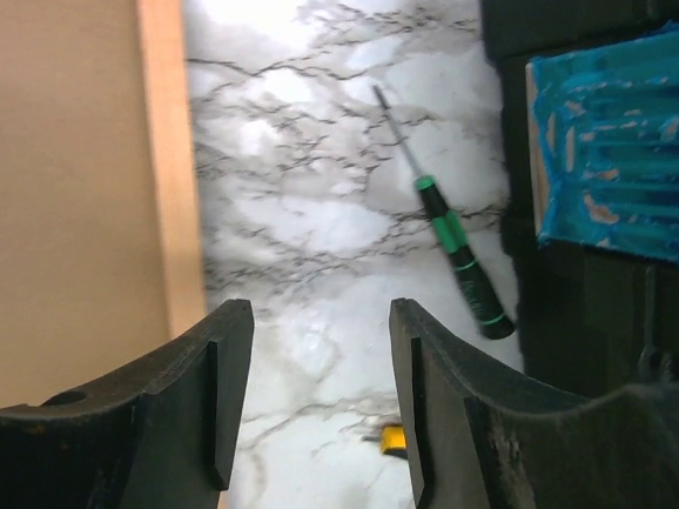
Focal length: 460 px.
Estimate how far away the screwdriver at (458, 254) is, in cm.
24.8
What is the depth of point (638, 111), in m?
0.13
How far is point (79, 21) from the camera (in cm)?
16.1
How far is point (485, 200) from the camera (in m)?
0.25
